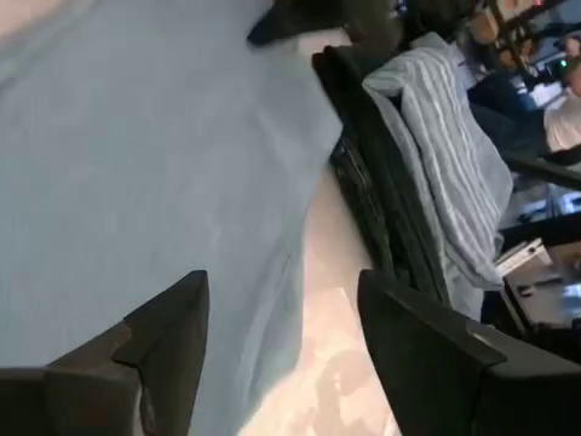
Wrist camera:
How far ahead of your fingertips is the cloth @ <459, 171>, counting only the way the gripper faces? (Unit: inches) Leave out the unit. 13.3
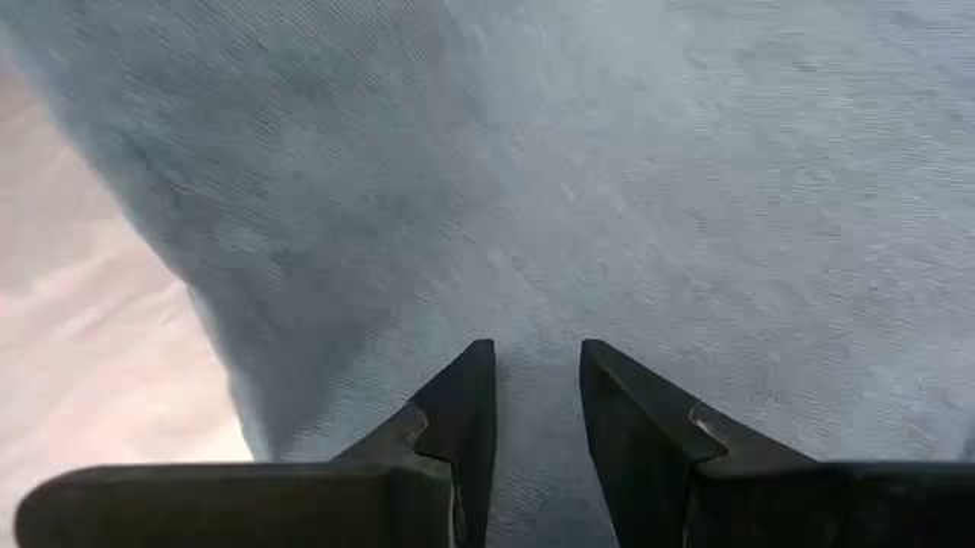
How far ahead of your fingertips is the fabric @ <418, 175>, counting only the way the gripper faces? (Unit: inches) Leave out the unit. 1.9
